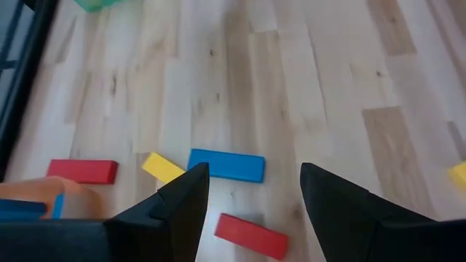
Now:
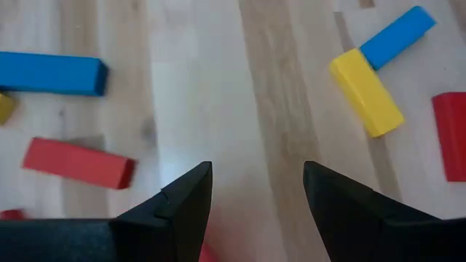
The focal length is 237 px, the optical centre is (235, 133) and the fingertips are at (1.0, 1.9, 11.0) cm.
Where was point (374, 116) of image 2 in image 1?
out of view
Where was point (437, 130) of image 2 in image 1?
out of view
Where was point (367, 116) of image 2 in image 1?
out of view
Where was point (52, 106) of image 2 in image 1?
[226, 187]
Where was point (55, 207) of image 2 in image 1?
out of view
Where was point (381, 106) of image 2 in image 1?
out of view
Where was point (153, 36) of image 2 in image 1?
[297, 138]
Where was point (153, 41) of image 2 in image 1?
[297, 143]
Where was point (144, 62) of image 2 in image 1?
[291, 159]
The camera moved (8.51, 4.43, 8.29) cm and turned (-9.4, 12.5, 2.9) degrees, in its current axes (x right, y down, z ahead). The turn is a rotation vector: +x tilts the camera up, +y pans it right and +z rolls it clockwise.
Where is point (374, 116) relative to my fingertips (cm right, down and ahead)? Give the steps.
Match in image 1: out of view, so can't triangulate
Estimated depth ≈ 19.1 cm
Right of the camera ≈ 11.4 cm
Down from the camera ≈ -1.4 cm
From the fingertips = (right, down, depth) − fingertips = (11.4, -1.4, 19.1) − (1.0, 1.9, 11.0) = (10.4, -3.3, 8.1) cm
Would closing now pinch that exact spot? no
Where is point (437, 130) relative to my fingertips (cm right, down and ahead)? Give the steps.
Match in image 1: out of view, so can't triangulate
Estimated depth ≈ 20.5 cm
Right of the camera ≈ 17.8 cm
Down from the camera ≈ -0.2 cm
From the fingertips = (right, down, depth) − fingertips = (17.8, -0.2, 20.5) − (1.0, 1.9, 11.0) = (16.8, -2.1, 9.5) cm
Would closing now pinch that exact spot? no
